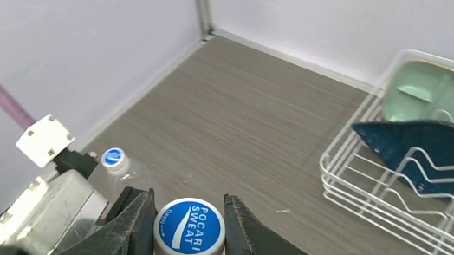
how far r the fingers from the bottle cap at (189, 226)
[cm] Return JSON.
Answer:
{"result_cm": 1.8}
